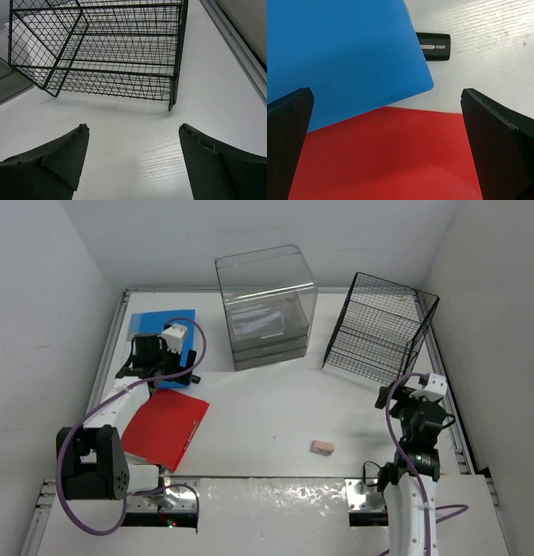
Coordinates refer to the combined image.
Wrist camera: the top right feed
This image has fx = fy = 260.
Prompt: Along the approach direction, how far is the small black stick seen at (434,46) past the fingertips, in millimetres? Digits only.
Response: 76

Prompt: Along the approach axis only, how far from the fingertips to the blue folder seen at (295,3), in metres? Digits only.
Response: 0.107

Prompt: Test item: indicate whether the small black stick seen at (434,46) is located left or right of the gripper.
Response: right

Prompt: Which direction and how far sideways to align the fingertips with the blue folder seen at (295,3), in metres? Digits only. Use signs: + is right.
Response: -0.084

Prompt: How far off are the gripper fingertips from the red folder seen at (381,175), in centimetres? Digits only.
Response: 13.2

